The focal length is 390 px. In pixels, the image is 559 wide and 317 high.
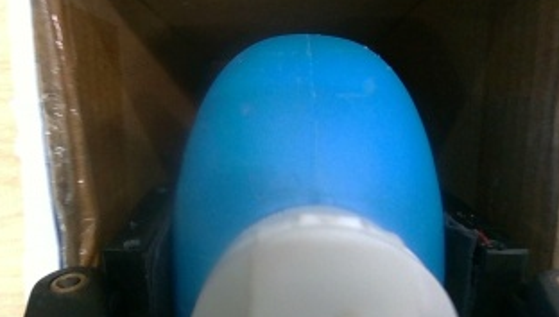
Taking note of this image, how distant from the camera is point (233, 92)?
0.074 metres

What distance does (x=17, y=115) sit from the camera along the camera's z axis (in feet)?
0.826

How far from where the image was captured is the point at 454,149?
0.094m

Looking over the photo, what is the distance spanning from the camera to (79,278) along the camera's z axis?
64mm

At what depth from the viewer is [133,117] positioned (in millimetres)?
87

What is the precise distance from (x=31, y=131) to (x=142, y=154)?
0.682ft

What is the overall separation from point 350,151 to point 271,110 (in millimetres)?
15

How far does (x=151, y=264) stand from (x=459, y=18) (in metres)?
0.084

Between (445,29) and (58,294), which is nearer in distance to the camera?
(58,294)

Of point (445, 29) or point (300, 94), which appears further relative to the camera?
point (445, 29)

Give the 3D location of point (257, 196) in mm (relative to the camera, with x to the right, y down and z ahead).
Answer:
(-4, 6, 65)

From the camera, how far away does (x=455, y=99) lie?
3.67 inches

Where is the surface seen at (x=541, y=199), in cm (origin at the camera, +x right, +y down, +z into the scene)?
(4.4, 0.7, 6.7)

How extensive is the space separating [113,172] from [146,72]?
0.030m

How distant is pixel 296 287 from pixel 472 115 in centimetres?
5.8

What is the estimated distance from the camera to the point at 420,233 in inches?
2.78

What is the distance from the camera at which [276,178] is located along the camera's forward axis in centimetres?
6.5

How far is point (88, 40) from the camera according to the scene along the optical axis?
0.084 metres

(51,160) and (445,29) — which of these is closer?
(51,160)

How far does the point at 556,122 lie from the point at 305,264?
2.22 inches

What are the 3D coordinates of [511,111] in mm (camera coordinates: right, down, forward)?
(42, -8, 74)
